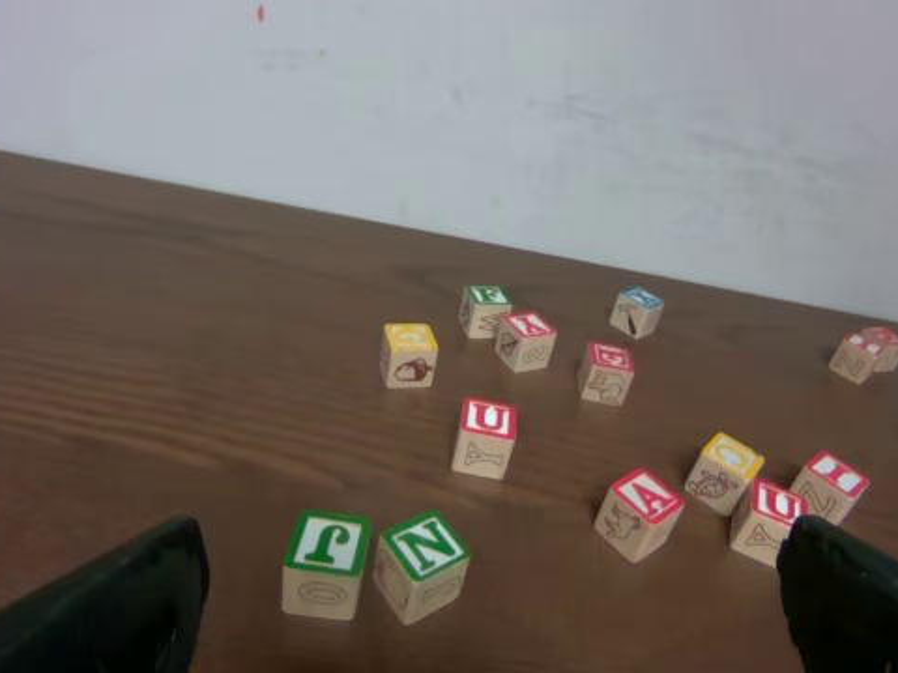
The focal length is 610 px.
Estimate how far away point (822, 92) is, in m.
0.536
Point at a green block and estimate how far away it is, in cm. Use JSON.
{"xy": [328, 548], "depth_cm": 24.7}
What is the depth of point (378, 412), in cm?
36.9
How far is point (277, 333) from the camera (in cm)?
41.5
